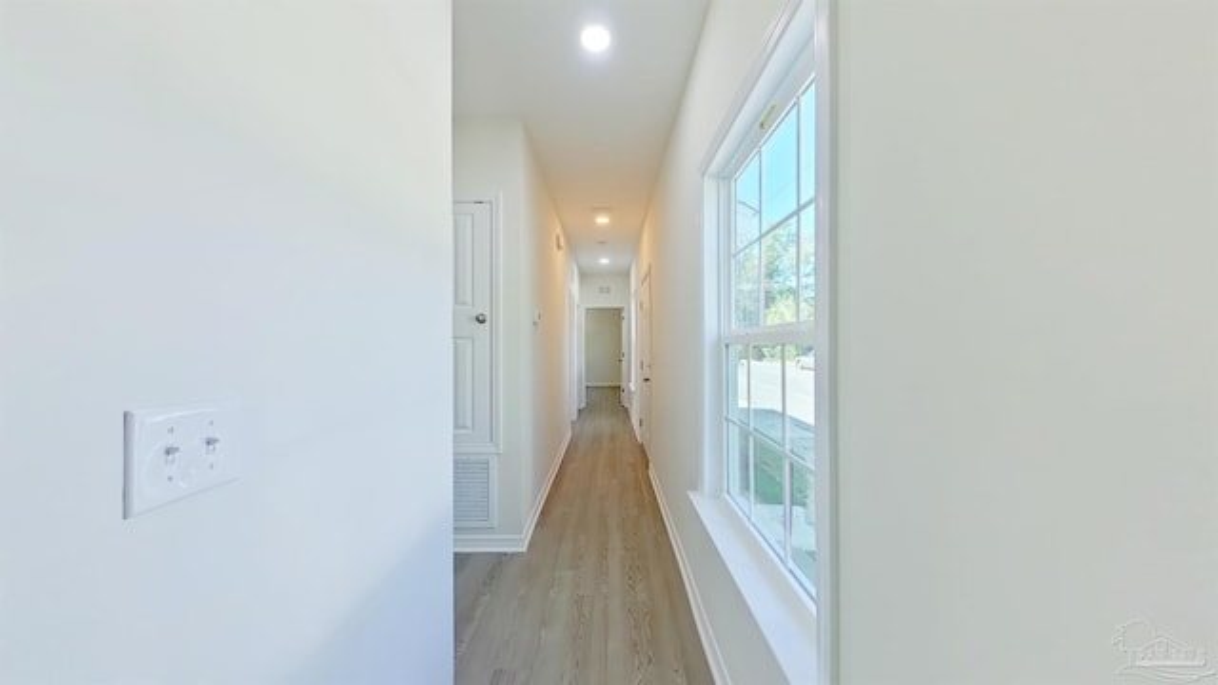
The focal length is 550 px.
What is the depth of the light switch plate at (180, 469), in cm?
60.2
